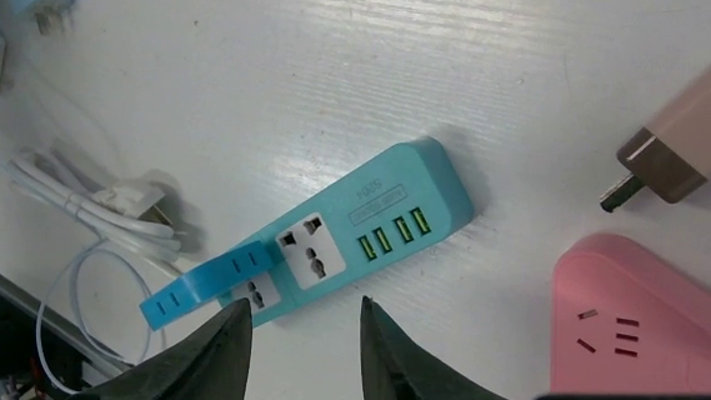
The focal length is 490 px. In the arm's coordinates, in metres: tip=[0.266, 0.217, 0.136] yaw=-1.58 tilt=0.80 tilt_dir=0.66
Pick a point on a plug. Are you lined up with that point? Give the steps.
Plug: at (667, 158)
Going straight down, the gripper lands at: (423, 242)
Error right in the image ~ 0.088 m
Error up in the image ~ 0.043 m
Image right, in the arm's axes = (cos(yaw), sin(yaw)) = (cos(-1.58), sin(-1.58)) = (-0.009, -1.000)
Image up, in the arm's axes = (-sin(yaw), cos(yaw)) = (1.000, -0.009)
Move = error right * image right + error up * image up = 0.088 * (-0.009, -1.000) + 0.043 * (1.000, -0.009) = (0.042, -0.088) m
Goal = tip + move = (0.266, 0.217) + (0.042, -0.088) = (0.308, 0.129) m
Distance to move = sqrt(0.042**2 + (-0.088)**2) = 0.098 m
Lined up (within 0.02 m)? 0.098 >= 0.02, so no
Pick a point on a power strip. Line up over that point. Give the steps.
Power strip: at (404, 201)
Going straight down, the gripper lands at: (423, 242)
Error right in the image ~ -0.009 m
Error up in the image ~ 0.018 m
Image right, in the arm's axes = (cos(yaw), sin(yaw)) = (cos(-1.58), sin(-1.58)) = (-0.009, -1.000)
Image up, in the arm's axes = (-sin(yaw), cos(yaw)) = (1.000, -0.009)
Move = error right * image right + error up * image up = -0.009 * (-0.009, -1.000) + 0.018 * (1.000, -0.009) = (0.018, 0.009) m
Goal = tip + move = (0.266, 0.217) + (0.018, 0.009) = (0.284, 0.226) m
Distance to move = sqrt(0.018**2 + 0.009**2) = 0.02012 m
Lined up to begin with (within 0.02 m)? 0.02012 >= 0.02, so no
